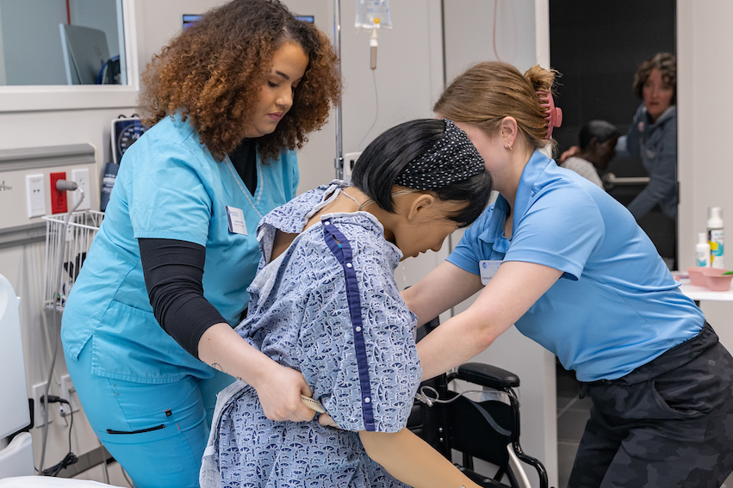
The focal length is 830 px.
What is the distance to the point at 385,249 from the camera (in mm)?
1314

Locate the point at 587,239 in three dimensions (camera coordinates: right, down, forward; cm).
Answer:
(39, -1, 149)

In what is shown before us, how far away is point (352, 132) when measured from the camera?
365 cm

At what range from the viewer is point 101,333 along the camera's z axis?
1679 millimetres

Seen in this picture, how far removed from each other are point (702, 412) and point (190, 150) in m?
1.11

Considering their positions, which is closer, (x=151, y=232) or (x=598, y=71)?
(x=151, y=232)

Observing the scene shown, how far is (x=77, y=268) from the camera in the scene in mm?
2344

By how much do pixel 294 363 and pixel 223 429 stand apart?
22 centimetres

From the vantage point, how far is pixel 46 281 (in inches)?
94.1

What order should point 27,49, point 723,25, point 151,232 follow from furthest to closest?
point 723,25, point 27,49, point 151,232

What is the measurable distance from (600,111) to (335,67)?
7.06 feet

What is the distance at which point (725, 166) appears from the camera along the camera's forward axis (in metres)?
3.39

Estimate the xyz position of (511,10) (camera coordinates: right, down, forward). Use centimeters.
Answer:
(51, -83, 301)

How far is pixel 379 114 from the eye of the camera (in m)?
3.58

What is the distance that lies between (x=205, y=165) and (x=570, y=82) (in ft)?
8.46

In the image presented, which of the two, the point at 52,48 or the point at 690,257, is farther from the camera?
the point at 690,257

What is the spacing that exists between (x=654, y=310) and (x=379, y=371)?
2.21 ft

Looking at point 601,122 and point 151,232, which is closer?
point 151,232

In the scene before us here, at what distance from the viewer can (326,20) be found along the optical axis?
383 cm

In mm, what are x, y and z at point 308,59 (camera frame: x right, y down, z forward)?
(-123, -391, 1772)

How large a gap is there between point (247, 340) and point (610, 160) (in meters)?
2.74

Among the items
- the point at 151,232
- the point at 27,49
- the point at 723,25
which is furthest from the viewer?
the point at 723,25

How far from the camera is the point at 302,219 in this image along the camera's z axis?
4.56 ft
